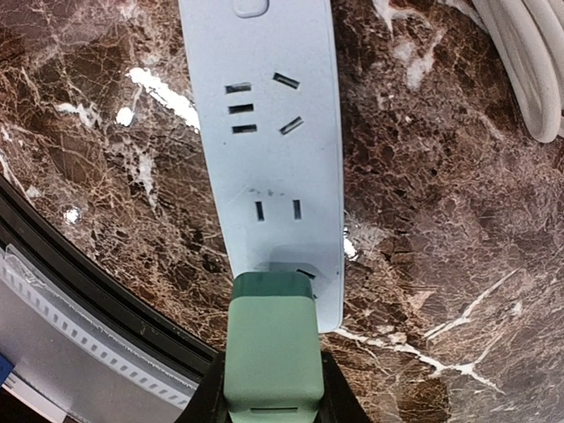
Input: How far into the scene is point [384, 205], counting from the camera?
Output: 12.5 cm
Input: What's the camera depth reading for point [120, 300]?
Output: 18.1 cm
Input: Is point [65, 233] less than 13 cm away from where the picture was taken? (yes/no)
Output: no
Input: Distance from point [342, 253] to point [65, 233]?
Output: 16.5 cm
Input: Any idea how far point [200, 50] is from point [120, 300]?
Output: 16.9 cm
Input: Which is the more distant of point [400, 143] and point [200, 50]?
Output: point [400, 143]
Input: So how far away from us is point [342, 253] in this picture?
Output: 10.5 cm
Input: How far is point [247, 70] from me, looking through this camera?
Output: 8.0 cm
